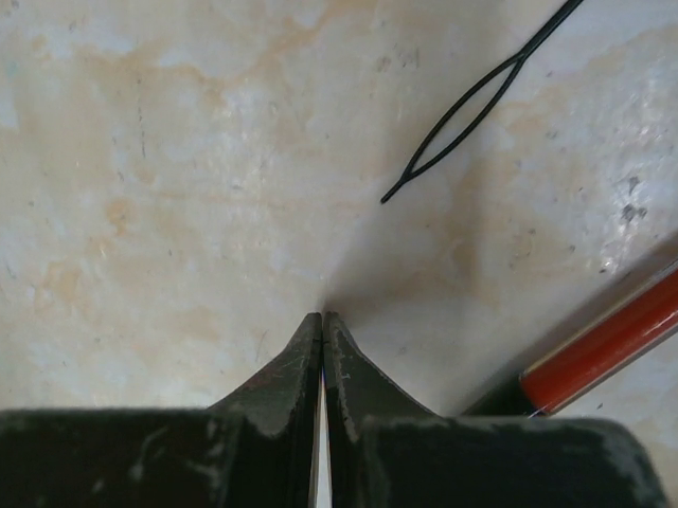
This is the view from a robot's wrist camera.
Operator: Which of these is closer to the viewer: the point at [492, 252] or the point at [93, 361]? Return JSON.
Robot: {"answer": "point at [492, 252]"}
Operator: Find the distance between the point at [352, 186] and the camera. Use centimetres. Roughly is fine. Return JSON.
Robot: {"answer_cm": 13}
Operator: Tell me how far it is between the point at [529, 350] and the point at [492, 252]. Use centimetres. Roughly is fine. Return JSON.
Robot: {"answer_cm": 3}
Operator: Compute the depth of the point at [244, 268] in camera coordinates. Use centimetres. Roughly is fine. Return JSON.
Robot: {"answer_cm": 15}
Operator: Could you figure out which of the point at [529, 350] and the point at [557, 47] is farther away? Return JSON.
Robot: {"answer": "point at [529, 350]"}
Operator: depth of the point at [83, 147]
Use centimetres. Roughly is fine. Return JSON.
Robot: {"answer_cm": 16}
